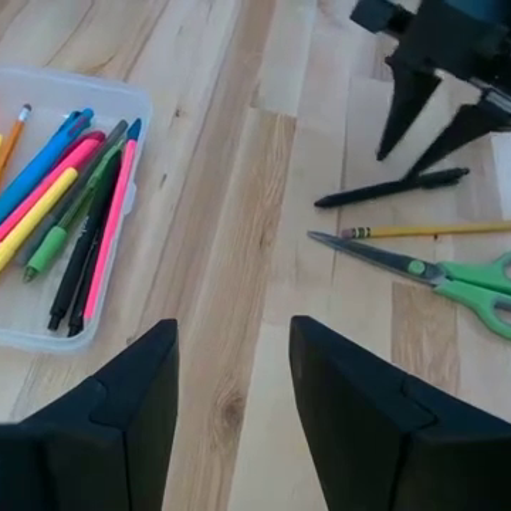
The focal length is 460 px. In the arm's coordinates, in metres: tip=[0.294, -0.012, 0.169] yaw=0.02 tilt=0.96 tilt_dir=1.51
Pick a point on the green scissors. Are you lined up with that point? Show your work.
Green scissors: pixel (480, 286)
Where the gripper would land, going straight down: (181, 474)
Offset right in the image: about 0.210 m
Offset up in the image: about 0.123 m
Image right, in the arm's axes = (cos(yaw), sin(yaw)) = (cos(0.02), sin(0.02)) = (1.000, 0.020)
Image up, in the arm's axes = (-sin(yaw), cos(yaw)) = (-0.020, 1.000)
Move = offset right * image right + offset up * image up = 0.210 * (1.000, 0.020) + 0.123 * (-0.020, 1.000) = (0.208, 0.127) m
New position = tip + move = (0.294, -0.012) + (0.208, 0.127) = (0.502, 0.115) m
Length of the move = sqrt(0.208^2 + 0.127^2) = 0.244 m
Lined up (within 0.02 m)? 0.244 >= 0.02, so no
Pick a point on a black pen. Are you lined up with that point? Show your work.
Black pen: pixel (98, 212)
Where the gripper would land, going straight down: (181, 474)
Offset right in the image: about -0.062 m
Offset up in the image: about 0.161 m
Image right, in the arm's axes = (cos(yaw), sin(yaw)) = (cos(0.02), sin(0.02)) = (1.000, 0.020)
Image up, in the arm's axes = (-sin(yaw), cos(yaw)) = (-0.020, 1.000)
Move = offset right * image right + offset up * image up = -0.062 * (1.000, 0.020) + 0.161 * (-0.020, 1.000) = (-0.065, 0.160) m
New position = tip + move = (0.294, -0.012) + (-0.065, 0.160) = (0.229, 0.148) m
Length of the move = sqrt((-0.065)^2 + 0.160^2) = 0.173 m
Lined up (within 0.02 m)? 0.173 >= 0.02, so no
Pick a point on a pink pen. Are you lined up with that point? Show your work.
Pink pen: pixel (88, 142)
Where the gripper would land, going straight down: (181, 474)
Offset right in the image: about -0.078 m
Offset up in the image: about 0.226 m
Image right, in the arm's axes = (cos(yaw), sin(yaw)) = (cos(0.02), sin(0.02)) = (1.000, 0.020)
Image up, in the arm's axes = (-sin(yaw), cos(yaw)) = (-0.020, 1.000)
Move = offset right * image right + offset up * image up = -0.078 * (1.000, 0.020) + 0.226 * (-0.020, 1.000) = (-0.083, 0.224) m
New position = tip + move = (0.294, -0.012) + (-0.083, 0.224) = (0.211, 0.212) m
Length of the move = sqrt((-0.083)^2 + 0.224^2) = 0.239 m
Lined up (within 0.02 m)? 0.239 >= 0.02, so no
